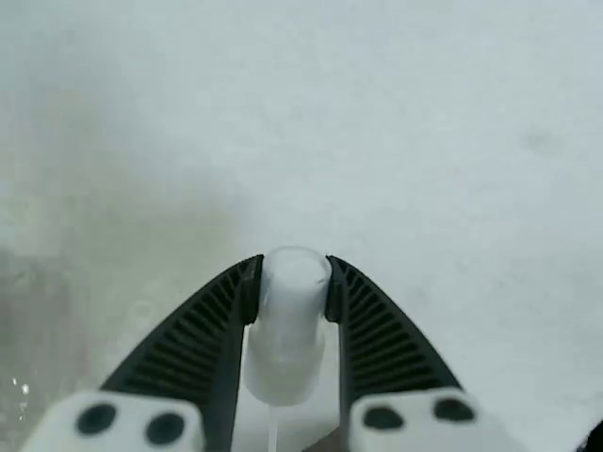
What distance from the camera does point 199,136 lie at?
173mm

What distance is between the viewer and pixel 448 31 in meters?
0.155

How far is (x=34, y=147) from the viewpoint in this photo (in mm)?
179

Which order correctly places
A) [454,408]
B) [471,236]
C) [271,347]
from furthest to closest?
[471,236]
[271,347]
[454,408]

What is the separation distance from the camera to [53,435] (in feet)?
0.228

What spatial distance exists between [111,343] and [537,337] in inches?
8.50

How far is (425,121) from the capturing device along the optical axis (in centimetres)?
17.0

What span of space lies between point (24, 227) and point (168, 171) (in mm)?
76

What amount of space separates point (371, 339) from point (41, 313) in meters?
0.187

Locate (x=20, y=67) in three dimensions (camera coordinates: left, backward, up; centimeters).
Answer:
(11.3, -16.6, 6.2)

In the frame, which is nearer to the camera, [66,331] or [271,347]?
[271,347]

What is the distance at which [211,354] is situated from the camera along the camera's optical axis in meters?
0.094

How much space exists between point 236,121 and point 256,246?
56mm

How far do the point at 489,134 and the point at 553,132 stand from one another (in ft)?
0.083

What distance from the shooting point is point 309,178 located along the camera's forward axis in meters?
0.179

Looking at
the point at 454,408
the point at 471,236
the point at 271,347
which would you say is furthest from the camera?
the point at 471,236

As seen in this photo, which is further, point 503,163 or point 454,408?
point 503,163

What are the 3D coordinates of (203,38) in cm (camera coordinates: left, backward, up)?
(3.9, -15.8, 7.0)

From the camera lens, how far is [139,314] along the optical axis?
0.212m

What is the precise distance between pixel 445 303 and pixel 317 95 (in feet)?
0.377

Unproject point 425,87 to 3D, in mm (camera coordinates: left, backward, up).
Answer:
(-44, -164, 54)

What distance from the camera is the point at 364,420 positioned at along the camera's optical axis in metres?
0.076

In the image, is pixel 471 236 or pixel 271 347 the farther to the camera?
pixel 471 236
